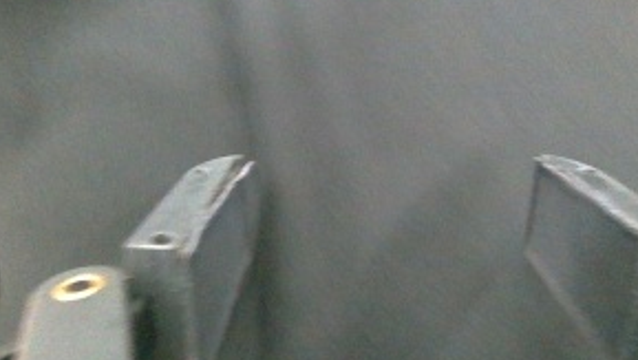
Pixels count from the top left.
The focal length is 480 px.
The estimated depth of pixel (157, 113) from the camera is 15 centimeters.
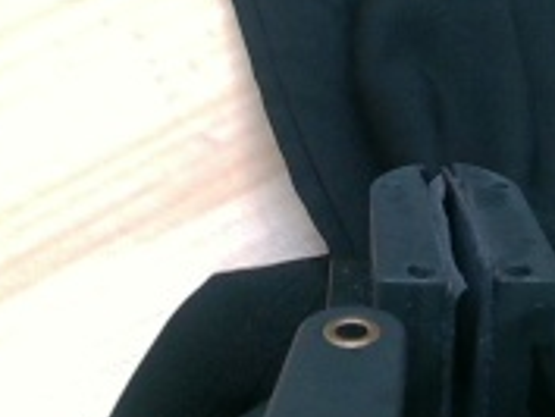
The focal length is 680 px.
The estimated depth of pixel (105, 271) from the camera is 15 centimeters.
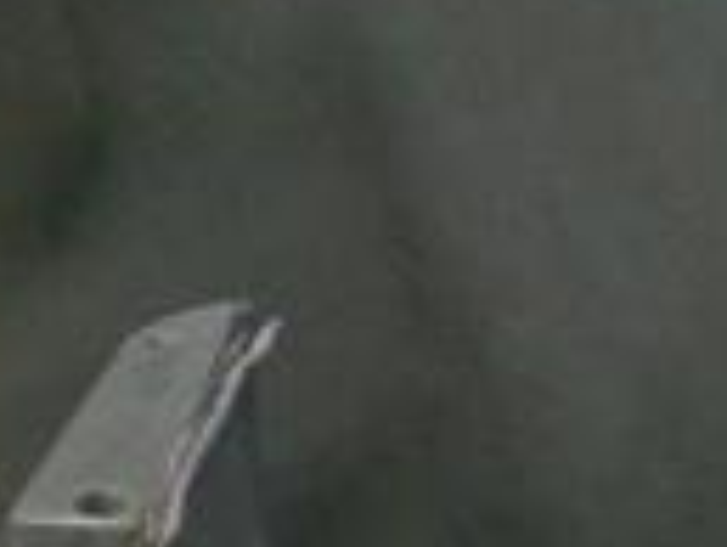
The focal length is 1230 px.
The estimated depth of pixel (560, 222) from the camera is 16 centimeters.
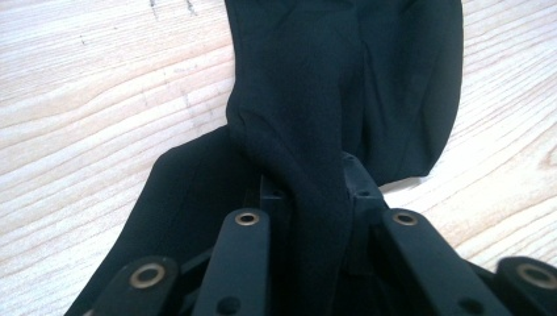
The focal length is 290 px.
The estimated depth of pixel (122, 257) from the camera is 9 centimeters.
